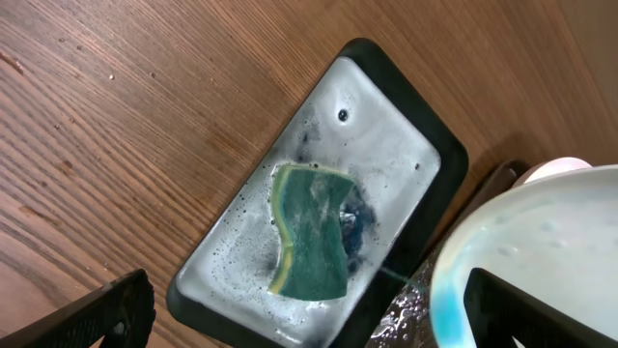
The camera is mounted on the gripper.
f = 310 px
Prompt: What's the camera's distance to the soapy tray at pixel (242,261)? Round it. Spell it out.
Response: Twenty-seven centimetres.

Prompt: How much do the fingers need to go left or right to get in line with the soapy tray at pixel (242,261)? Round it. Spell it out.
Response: Left: six centimetres.

